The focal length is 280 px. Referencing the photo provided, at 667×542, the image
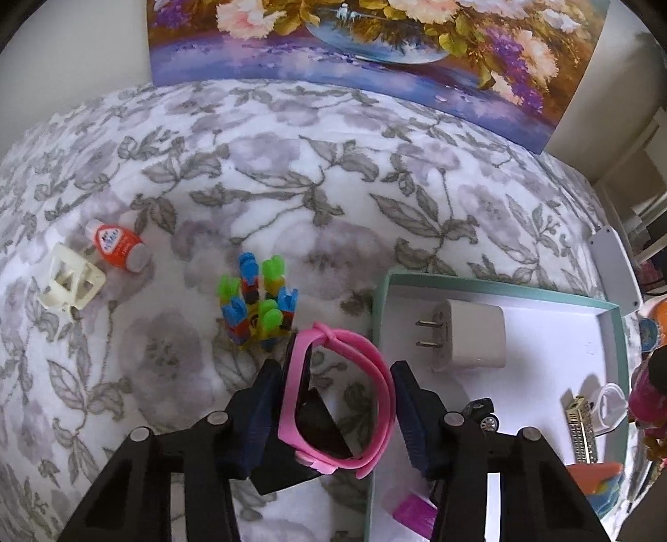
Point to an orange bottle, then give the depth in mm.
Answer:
(118,246), 142 mm

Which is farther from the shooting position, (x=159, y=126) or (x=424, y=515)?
(x=159, y=126)

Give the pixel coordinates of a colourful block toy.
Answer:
(258, 304)

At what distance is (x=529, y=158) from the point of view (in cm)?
29.6

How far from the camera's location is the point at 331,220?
18.4 cm

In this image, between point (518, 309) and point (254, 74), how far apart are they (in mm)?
387

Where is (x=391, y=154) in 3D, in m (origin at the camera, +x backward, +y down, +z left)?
(-0.223, -0.104, -0.051)

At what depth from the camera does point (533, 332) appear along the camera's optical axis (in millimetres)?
173

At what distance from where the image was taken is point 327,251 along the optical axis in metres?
0.177

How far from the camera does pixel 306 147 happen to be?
0.679 ft

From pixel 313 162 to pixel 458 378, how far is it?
0.191 metres

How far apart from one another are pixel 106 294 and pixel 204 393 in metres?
0.105

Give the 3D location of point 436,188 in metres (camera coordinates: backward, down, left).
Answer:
(-0.222, -0.074, -0.090)

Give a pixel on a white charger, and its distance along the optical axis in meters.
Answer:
(475, 336), 0.137 meters

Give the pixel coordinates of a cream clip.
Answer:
(72, 283)

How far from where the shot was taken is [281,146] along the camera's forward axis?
20.5 centimetres

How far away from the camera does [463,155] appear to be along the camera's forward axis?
24.8 centimetres

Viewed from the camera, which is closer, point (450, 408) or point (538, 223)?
point (450, 408)

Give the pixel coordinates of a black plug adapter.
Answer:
(314, 444)

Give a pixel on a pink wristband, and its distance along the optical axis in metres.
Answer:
(374, 367), 0.107 metres

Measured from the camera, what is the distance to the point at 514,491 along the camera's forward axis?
0.144ft

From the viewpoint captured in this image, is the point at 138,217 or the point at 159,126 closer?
the point at 138,217

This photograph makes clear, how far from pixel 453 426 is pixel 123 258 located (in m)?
0.197
